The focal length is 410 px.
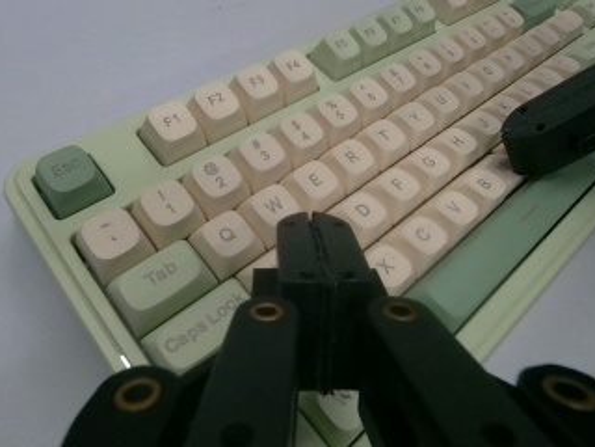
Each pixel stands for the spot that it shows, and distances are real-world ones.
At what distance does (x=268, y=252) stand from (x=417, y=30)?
14.4 cm

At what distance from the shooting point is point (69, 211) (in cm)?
12.1

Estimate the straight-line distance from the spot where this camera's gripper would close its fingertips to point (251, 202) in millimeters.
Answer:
28

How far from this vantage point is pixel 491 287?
13.4 cm

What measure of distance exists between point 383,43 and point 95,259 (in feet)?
0.508

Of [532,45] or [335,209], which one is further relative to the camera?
[532,45]

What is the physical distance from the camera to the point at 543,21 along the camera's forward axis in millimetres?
235

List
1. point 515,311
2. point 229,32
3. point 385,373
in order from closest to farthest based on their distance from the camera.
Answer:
point 385,373, point 515,311, point 229,32

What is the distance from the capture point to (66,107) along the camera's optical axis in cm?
18.5

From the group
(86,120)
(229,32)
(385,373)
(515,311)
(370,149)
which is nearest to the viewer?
(385,373)

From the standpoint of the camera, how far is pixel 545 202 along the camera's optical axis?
0.156 m

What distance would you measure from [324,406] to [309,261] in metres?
0.037

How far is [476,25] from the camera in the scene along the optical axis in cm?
21.1

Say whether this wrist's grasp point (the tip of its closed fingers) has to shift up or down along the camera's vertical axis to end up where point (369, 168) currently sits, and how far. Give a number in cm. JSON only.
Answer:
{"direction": "up", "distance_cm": 2.8}

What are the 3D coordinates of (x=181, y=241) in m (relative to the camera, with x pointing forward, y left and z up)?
(0.120, 0.035, -0.005)

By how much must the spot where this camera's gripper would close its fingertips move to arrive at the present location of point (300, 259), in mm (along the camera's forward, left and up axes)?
(-34, 1, 0)

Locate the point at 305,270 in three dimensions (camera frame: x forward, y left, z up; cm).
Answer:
(7.7, -0.1, -0.9)

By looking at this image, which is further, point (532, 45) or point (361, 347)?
point (532, 45)

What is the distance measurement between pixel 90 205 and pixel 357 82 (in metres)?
0.113

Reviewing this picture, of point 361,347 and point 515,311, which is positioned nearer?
point 361,347

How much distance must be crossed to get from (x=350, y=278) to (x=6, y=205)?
147 millimetres

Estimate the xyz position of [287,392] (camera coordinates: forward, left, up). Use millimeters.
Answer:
(53, 1, -22)

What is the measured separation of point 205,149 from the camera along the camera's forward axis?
144mm

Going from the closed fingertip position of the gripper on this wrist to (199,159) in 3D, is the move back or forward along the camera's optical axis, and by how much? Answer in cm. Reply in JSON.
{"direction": "forward", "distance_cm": 2.8}

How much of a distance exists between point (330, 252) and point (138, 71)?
6.93 inches

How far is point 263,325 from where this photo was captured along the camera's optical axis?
66 mm

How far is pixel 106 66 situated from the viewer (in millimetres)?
206
